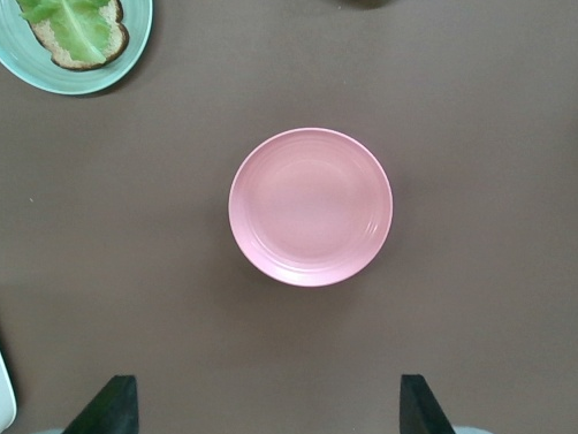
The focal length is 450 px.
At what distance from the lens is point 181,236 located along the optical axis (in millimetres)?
574

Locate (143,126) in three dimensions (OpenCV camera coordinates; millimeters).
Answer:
(-175, -110, 540)

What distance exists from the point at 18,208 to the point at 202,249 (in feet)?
0.778

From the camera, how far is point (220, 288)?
0.591m

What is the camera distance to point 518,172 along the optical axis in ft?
1.776

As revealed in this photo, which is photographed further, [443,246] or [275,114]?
[443,246]

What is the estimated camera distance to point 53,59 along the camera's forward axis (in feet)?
1.658

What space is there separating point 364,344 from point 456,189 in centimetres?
24.0

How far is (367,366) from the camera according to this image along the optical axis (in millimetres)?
614

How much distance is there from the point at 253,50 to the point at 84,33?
182mm

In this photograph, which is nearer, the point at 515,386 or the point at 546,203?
the point at 546,203

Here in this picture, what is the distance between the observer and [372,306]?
1.942 feet

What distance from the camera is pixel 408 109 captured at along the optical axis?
527 mm

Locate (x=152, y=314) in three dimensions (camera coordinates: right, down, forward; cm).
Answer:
(-18.3, 13.2, 60.3)

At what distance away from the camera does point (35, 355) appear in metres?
0.623

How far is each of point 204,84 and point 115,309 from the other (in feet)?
1.046

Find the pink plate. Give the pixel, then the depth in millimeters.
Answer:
(311, 207), 559 millimeters

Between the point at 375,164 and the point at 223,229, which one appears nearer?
the point at 375,164
